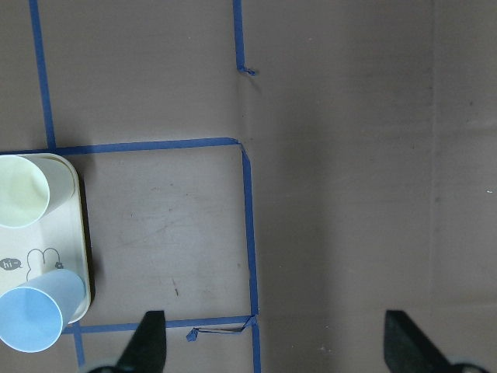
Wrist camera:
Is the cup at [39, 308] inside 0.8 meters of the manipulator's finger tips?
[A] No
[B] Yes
B
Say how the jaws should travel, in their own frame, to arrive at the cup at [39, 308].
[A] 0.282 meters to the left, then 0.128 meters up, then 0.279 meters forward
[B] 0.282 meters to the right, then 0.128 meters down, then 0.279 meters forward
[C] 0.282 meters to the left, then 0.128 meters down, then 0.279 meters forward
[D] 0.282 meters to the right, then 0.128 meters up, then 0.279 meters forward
C
